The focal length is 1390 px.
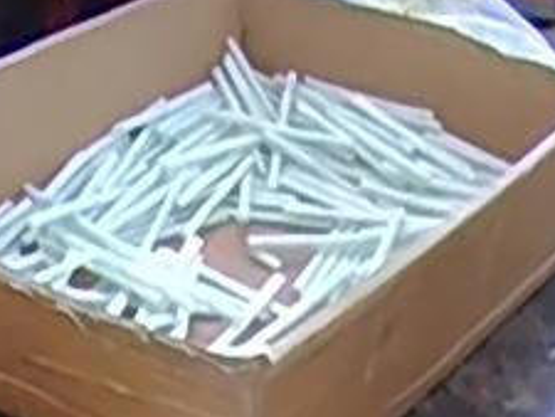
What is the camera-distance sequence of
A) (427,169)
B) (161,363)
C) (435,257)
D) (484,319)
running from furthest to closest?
(427,169)
(484,319)
(435,257)
(161,363)

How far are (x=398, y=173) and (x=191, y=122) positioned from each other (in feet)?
0.38

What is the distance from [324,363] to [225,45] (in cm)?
31.7

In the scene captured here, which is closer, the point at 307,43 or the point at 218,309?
the point at 218,309

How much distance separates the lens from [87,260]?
629mm

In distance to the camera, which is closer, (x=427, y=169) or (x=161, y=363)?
(x=161, y=363)

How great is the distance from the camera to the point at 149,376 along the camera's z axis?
0.49 m

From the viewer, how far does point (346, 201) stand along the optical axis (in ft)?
2.34

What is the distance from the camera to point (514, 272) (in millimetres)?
636

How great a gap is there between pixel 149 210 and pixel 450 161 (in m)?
0.16

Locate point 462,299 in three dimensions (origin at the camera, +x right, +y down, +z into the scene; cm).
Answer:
(7.7, 3.8, 58.9)

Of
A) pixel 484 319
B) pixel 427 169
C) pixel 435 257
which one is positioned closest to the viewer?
pixel 435 257

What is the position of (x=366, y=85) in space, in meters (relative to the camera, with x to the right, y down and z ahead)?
(0.050, -0.069, 0.783)

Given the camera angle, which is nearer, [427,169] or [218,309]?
[218,309]

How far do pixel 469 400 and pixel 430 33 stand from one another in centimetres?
23.2

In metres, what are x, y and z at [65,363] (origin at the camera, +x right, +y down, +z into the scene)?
(-0.077, 0.057, 0.505)

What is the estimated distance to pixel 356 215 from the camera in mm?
698

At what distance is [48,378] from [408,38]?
329mm

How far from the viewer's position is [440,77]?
0.75 metres

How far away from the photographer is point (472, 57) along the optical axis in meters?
0.74

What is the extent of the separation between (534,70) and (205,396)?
31.6 centimetres

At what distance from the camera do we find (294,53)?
78.1cm

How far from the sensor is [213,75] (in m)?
0.77
